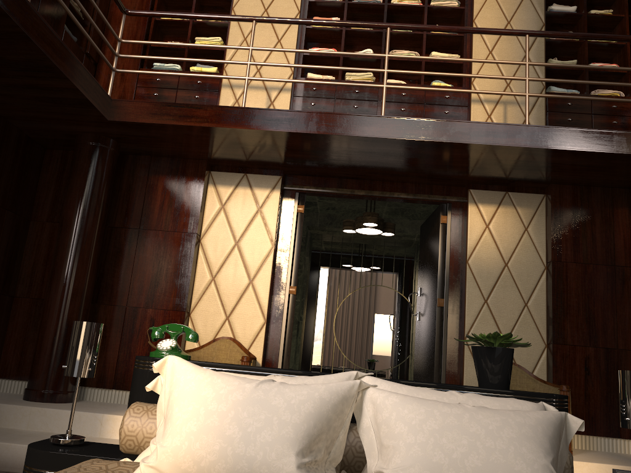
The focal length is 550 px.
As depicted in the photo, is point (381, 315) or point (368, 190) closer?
point (368, 190)

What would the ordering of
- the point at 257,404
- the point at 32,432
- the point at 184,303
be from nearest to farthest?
the point at 257,404, the point at 32,432, the point at 184,303

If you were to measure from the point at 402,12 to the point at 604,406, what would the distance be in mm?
3655

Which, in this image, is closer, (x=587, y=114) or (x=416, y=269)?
(x=587, y=114)

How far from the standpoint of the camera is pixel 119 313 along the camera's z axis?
413 centimetres

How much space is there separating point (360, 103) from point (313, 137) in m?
1.04

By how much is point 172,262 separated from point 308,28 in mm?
2418

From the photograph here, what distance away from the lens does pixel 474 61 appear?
3822 millimetres

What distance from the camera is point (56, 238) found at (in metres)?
3.96

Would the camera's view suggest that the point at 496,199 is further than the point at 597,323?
Yes

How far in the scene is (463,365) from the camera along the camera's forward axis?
4062 mm

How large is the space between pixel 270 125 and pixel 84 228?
60.6 inches

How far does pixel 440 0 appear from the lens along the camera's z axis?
16.1 feet

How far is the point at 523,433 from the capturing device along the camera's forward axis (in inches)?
46.5

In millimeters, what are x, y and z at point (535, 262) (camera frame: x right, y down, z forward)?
(1678, 200, 4175)

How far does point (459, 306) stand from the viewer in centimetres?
426

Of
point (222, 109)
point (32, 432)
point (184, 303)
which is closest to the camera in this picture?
point (32, 432)

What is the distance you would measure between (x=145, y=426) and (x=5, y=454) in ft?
5.63

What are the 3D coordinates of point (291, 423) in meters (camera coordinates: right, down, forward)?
(-0.05, 0.41, 1.19)

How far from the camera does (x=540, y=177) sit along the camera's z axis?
4.11 metres

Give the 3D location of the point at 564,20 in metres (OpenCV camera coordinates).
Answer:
(2.23, -1.94, 4.90)

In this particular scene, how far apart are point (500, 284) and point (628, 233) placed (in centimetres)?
103

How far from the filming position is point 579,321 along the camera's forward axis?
13.0 ft
